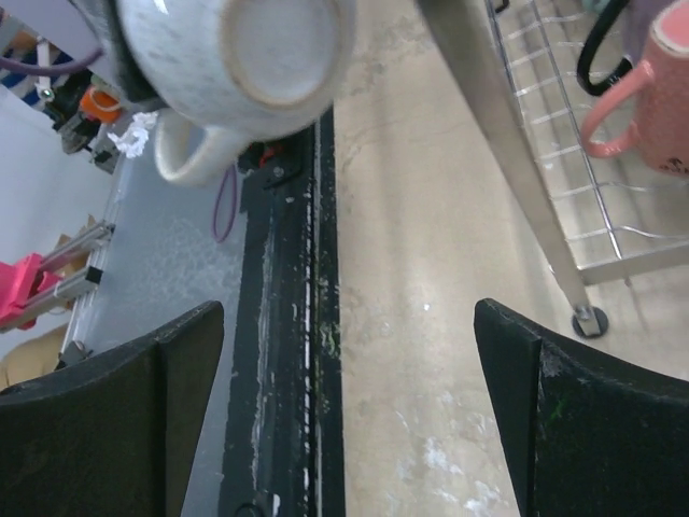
1. Would tapping the cup at pixel (637, 27) from the left move it closer to the middle of the image?
1) no
2) yes
1)
2. With 12 o'clock as straight ahead, which is closer to the direction of the mug at pixel (659, 80) for a viewer at the camera looking where it looks: 3 o'clock or 9 o'clock?
1) 9 o'clock
2) 3 o'clock
2)
3. If one sentence says the mug at pixel (659, 80) is not left of centre and another says the mug at pixel (659, 80) is not right of centre, which sentence is wrong, the first or the second?
1) the second
2) the first
1)
